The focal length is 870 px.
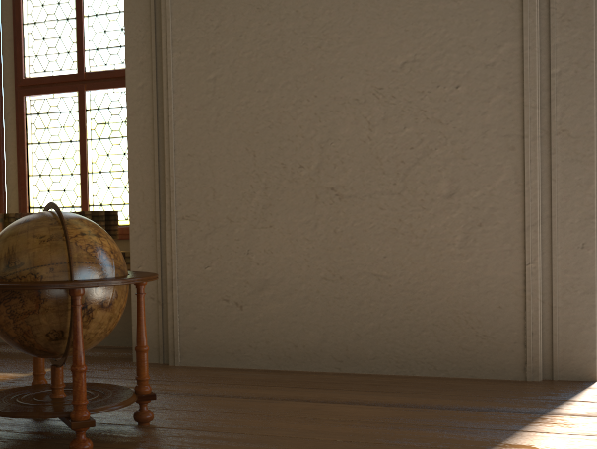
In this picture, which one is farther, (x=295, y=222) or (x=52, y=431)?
(x=295, y=222)

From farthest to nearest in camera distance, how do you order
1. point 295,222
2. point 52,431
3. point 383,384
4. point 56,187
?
point 56,187 → point 295,222 → point 383,384 → point 52,431

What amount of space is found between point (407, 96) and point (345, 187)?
35.4 inches

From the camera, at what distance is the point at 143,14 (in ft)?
26.3

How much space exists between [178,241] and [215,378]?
136cm

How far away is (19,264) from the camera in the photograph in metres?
4.87

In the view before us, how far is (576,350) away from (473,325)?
80cm

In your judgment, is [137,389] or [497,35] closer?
[137,389]

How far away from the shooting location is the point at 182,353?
25.8 feet

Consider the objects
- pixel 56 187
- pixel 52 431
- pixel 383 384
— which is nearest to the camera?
pixel 52 431

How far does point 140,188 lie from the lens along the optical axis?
26.4ft

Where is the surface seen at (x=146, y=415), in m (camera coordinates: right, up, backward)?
(-0.97, -1.22, -5.50)

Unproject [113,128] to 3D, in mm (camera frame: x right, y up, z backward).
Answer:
(-1947, 1008, -9123)

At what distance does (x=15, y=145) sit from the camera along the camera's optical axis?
31.2 feet

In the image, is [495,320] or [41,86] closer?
[495,320]

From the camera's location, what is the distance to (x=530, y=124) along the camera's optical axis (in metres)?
6.99

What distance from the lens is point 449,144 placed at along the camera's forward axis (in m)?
7.17

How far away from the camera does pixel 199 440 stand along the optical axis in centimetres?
513

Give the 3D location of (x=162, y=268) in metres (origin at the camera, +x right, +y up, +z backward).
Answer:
(-1.26, -0.41, -8.00)

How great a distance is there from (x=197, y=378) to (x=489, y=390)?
2335 mm

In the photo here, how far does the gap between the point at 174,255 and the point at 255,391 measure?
176 cm

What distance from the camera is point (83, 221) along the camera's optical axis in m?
5.18

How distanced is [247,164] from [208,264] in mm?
964
